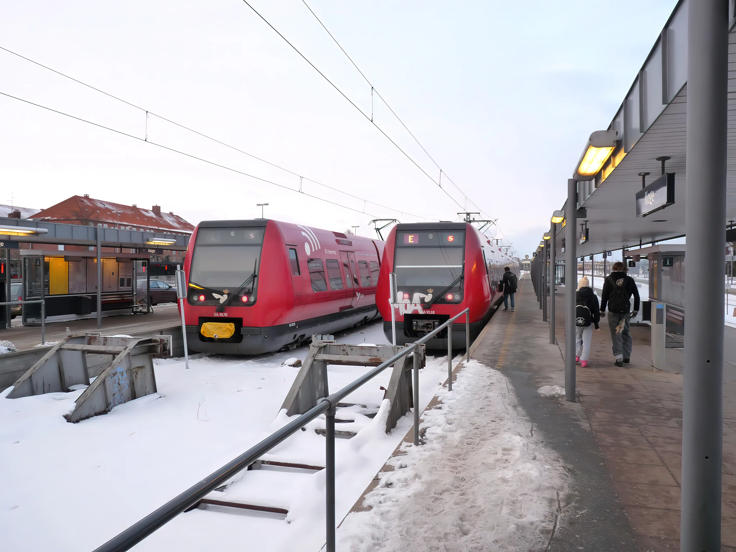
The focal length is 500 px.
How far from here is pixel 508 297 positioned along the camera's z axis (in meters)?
24.6

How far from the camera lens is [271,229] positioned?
10.1m

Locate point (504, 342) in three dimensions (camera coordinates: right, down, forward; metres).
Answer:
(2.92, 1.42, 10.66)

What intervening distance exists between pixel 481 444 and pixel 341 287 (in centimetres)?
922

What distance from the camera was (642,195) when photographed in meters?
4.76

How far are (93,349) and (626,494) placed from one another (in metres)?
6.88

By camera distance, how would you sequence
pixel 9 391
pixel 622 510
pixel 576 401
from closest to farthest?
pixel 622 510 < pixel 576 401 < pixel 9 391

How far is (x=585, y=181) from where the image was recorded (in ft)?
23.5

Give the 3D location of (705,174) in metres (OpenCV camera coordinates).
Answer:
(1.51, -0.45, 2.24)

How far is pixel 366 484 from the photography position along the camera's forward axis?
3.97 meters

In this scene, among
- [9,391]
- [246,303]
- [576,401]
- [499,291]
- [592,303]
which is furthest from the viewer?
[499,291]

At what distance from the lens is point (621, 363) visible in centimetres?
773

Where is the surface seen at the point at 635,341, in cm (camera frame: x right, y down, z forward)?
(568, 139, 1060)

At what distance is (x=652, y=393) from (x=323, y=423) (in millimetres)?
3979

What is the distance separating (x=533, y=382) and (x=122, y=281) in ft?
49.4

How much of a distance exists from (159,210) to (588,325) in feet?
218

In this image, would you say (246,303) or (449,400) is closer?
(449,400)

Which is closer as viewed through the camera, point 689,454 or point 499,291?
point 689,454

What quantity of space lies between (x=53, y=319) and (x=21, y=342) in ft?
14.2

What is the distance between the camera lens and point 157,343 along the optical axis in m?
7.62

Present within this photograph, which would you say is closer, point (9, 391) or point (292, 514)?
point (292, 514)

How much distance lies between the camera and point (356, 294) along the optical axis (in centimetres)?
1448

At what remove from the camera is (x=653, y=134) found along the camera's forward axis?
170 inches
